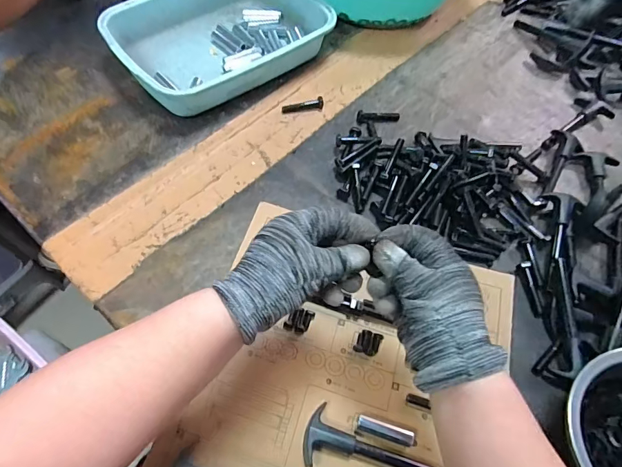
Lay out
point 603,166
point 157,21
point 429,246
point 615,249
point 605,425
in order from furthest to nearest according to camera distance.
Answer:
point 157,21 → point 603,166 → point 615,249 → point 605,425 → point 429,246

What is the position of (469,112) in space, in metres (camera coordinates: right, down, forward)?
(0.230, -0.176, 0.650)

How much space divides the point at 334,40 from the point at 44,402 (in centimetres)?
69.6

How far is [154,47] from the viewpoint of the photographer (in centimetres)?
66.3

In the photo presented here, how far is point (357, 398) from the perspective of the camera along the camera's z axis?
1.268 feet

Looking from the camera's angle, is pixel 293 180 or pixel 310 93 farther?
pixel 310 93

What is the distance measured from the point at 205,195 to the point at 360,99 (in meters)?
0.295

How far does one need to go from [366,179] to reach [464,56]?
34.9 cm

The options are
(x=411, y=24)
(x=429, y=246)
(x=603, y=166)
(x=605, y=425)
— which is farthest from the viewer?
(x=411, y=24)

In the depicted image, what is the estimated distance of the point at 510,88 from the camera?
712mm

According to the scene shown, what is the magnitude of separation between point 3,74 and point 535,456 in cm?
83.4

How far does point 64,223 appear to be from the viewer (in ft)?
1.539

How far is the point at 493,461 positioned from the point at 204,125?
0.521 m

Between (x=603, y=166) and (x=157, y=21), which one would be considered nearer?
(x=603, y=166)

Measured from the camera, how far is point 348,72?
68.5 centimetres

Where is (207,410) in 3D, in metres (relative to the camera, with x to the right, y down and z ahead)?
(-0.097, 0.164, 0.356)

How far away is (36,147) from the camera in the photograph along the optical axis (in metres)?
0.533

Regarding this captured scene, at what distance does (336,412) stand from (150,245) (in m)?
0.278

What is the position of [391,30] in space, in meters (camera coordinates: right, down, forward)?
(0.133, -0.347, 0.755)

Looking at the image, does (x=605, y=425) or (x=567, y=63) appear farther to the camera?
(x=567, y=63)

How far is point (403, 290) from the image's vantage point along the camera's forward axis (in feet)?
0.981

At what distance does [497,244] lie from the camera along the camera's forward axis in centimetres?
50.8

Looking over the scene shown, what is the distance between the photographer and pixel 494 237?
0.515 meters
